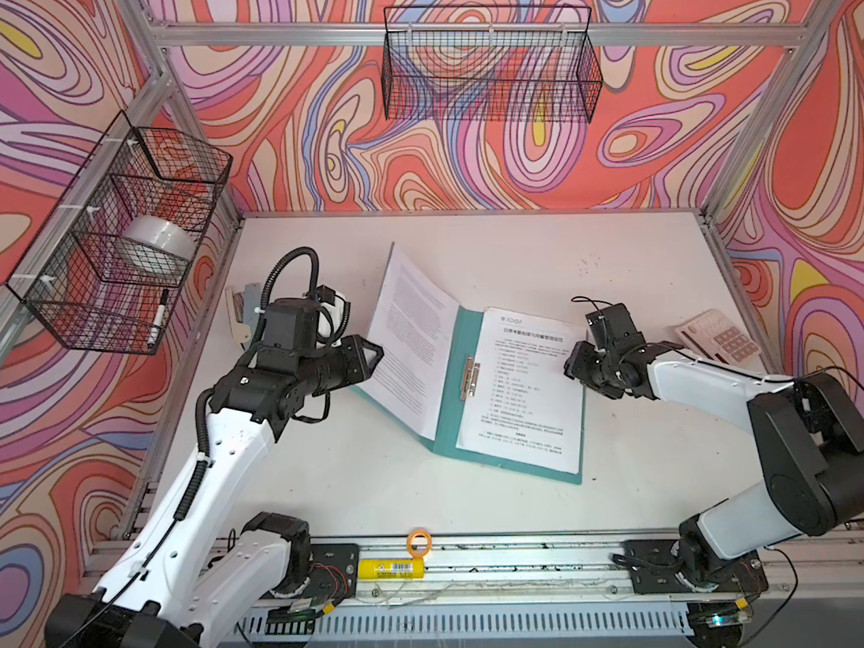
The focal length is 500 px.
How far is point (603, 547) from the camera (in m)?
0.779
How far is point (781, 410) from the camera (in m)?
0.472
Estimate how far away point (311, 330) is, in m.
0.620
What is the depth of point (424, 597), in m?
0.730
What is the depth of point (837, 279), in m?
0.863
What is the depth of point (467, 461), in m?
0.853
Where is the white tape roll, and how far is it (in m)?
(170, 236), 0.772 m
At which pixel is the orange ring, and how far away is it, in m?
(415, 532), 0.771 m
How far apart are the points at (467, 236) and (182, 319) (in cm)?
67.6
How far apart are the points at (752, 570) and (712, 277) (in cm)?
59.3
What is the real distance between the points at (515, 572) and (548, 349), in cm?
39.2
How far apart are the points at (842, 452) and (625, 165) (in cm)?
82.3
